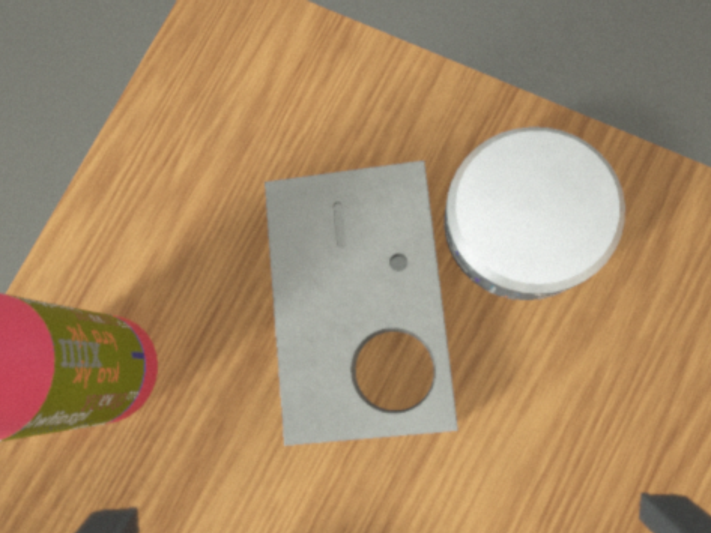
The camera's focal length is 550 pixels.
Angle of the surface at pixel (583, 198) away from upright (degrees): 90°
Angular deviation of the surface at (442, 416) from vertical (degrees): 90°
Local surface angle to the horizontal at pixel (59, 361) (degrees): 90°
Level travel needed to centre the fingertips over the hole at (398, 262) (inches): 3.2 inches
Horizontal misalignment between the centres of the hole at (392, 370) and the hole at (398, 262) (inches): 2.1 inches
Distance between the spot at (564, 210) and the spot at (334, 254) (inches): 4.5 inches
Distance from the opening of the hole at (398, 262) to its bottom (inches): 0.4 inches
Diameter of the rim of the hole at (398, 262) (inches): 0.4 inches
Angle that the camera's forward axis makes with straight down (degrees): 12°
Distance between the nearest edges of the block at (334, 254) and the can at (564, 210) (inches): 0.3 inches
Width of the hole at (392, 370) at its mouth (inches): 1.7 inches
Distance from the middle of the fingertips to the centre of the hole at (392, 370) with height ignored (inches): 1.1 inches
